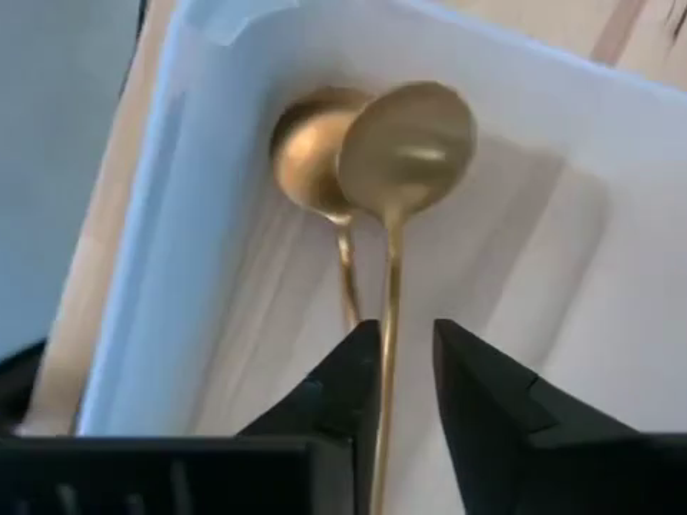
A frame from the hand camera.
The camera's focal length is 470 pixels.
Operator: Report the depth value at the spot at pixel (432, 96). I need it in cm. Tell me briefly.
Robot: That's 12.3 centimetres.
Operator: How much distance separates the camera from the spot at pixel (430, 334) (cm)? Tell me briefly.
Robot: Looks like 15.5 centimetres.
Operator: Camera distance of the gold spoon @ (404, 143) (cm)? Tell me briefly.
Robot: Looks like 12.5 centimetres.
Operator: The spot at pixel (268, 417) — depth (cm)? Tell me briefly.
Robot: The spot at pixel (268, 417) sits about 6.3 centimetres away.
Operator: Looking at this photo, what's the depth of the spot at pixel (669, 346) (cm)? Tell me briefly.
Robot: Depth: 14.8 centimetres.
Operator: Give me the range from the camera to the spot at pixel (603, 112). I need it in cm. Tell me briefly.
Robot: About 13.7 centimetres.
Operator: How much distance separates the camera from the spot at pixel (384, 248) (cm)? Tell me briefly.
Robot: Estimated at 15.1 centimetres.
